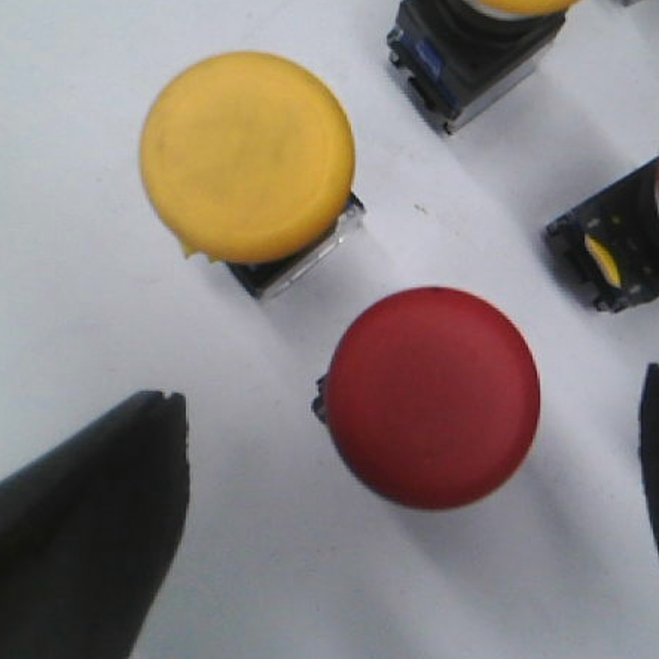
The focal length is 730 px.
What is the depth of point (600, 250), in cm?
17.5
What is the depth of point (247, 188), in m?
0.13
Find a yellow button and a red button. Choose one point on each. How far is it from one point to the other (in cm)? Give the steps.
Yellow button: pixel (249, 152), depth ≈ 12.9 cm
Red button: pixel (433, 397), depth ≈ 12.9 cm
Difference in the image plane ≈ 5.4 cm
Depth difference = 12.9 − 12.9 = 0.0 cm
Distance = √(difference in the image plane² + depth difference²) = √(5.4² + 0.0²) = 5.4 cm
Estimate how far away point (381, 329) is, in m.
0.13
